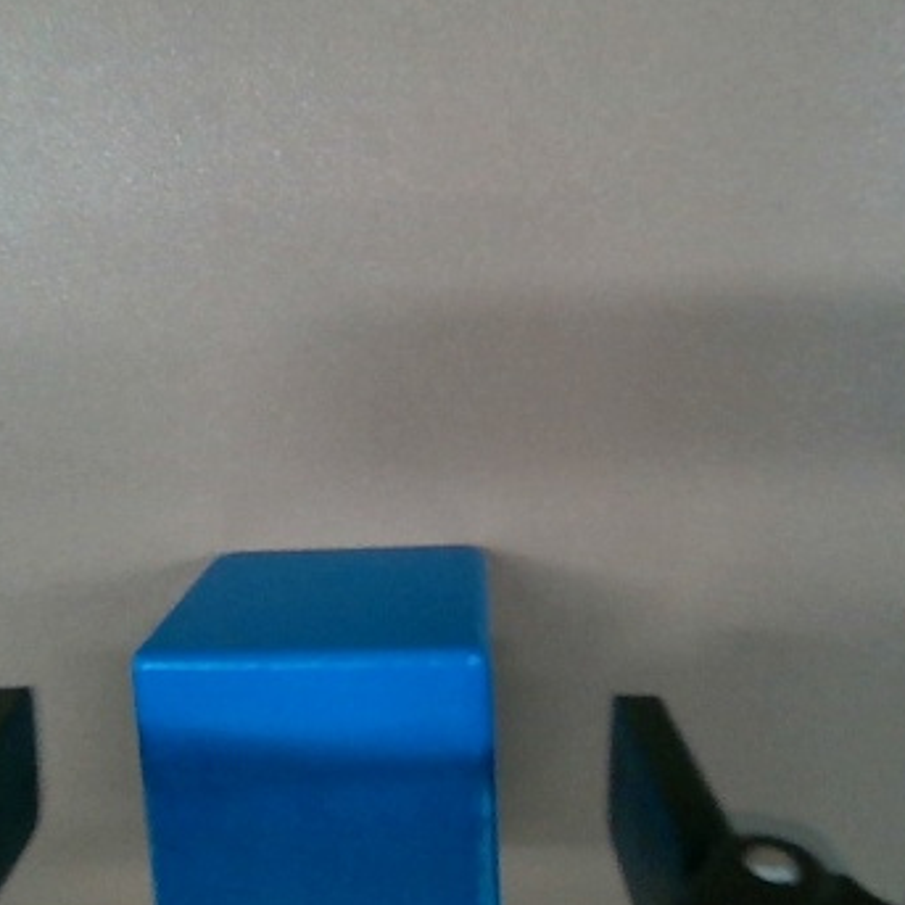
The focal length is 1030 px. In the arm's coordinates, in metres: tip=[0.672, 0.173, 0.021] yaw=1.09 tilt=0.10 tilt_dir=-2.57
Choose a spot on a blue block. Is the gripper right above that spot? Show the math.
Blue block: at (317, 711)
Spot straight below the gripper: (335, 724)
Offset right in the image ≈ 0.002 m
Offset up in the image ≈ 0.013 m
Image right, in the arm's axes = (cos(yaw), sin(yaw)) = (cos(1.09), sin(1.09)) = (0.462, 0.887)
Image up, in the arm's axes = (-sin(yaw), cos(yaw)) = (-0.887, 0.462)
Move = offset right × image right + offset up × image up = 0.002 × (0.462, 0.887) + 0.013 × (-0.887, 0.462) = (-0.011, 0.008) m
Goal = tip + move = (0.672, 0.173) + (-0.011, 0.008) = (0.661, 0.181) m
Distance to move = √((-0.011)² + 0.008²) = 0.014 m
Lined up (within 0.02 m)? 0.014 < 0.02, so yes
